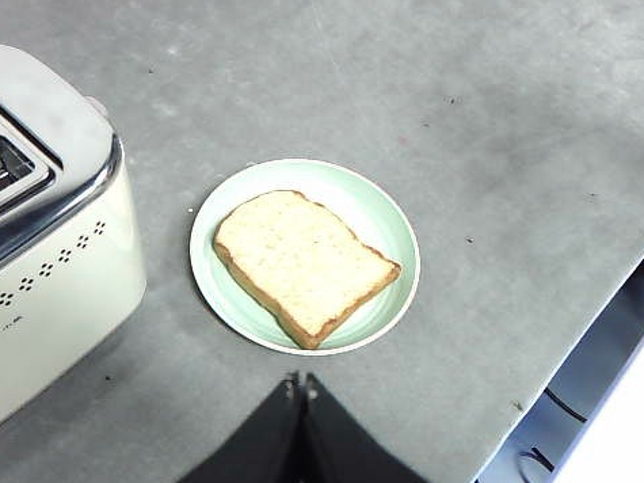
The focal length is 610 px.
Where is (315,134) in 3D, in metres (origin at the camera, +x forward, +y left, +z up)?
(0.637, 0.007, 0.109)

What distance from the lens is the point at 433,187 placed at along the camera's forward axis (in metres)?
0.619

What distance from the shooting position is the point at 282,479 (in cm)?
9.6

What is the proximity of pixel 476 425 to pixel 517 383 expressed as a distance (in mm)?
55

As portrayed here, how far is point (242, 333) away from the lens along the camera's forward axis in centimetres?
48.6

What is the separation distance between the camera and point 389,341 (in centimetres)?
51.8

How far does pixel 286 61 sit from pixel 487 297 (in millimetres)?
339

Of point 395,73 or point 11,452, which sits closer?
point 11,452

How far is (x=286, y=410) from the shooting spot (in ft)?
0.356

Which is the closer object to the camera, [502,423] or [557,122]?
[502,423]

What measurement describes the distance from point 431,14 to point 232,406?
0.543 metres

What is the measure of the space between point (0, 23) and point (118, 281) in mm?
400

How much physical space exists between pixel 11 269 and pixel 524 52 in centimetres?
63.6

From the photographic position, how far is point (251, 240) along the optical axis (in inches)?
21.39

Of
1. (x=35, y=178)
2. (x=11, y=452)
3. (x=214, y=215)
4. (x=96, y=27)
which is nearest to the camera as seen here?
(x=35, y=178)

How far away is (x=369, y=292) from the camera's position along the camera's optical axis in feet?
1.709

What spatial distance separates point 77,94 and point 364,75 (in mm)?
383

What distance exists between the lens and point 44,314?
37.8 centimetres

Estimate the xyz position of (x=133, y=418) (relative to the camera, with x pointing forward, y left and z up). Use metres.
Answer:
(0.453, 0.141, -0.133)

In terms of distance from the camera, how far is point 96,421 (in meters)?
0.449

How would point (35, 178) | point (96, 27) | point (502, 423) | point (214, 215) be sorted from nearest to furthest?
point (35, 178), point (502, 423), point (214, 215), point (96, 27)

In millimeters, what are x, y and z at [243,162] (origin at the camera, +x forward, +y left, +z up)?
(604, 77, 78)

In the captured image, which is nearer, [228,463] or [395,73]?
[228,463]
